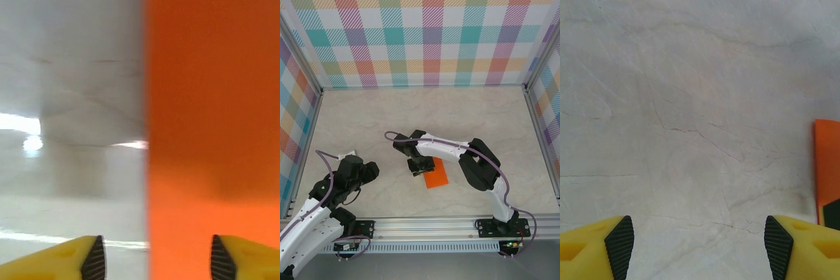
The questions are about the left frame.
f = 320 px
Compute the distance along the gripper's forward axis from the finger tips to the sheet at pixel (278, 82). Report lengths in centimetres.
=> 2.3
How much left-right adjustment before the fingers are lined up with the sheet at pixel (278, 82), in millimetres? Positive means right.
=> +36
